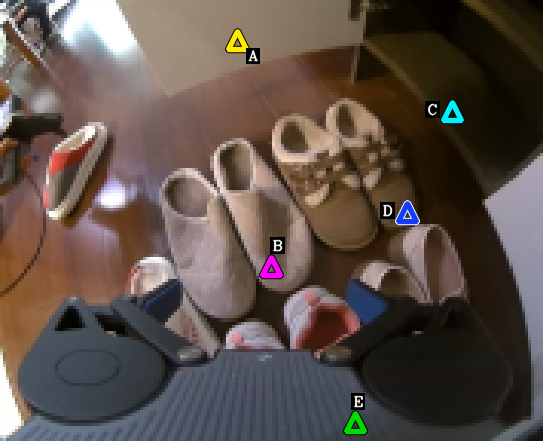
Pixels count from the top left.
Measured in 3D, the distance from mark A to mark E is 45.1 cm.
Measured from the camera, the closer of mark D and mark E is mark E.
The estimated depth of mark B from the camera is 34.5 cm.
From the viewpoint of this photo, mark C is 30.6 cm away.
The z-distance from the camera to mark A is 33.8 cm.
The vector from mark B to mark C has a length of 38.7 cm.
